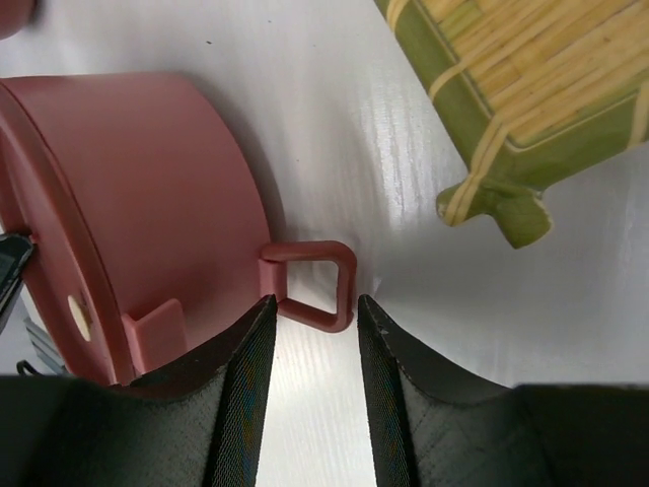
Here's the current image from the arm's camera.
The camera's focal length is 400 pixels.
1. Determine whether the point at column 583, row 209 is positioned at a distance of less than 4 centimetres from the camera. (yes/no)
No.
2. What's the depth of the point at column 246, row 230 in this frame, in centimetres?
Around 15.0 centimetres.
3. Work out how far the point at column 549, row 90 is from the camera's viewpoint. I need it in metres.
Around 0.080 metres.
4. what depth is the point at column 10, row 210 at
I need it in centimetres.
Around 20.4 centimetres.
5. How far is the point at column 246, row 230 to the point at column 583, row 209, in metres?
Around 0.107 metres.
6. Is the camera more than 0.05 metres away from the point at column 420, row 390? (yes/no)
Yes.
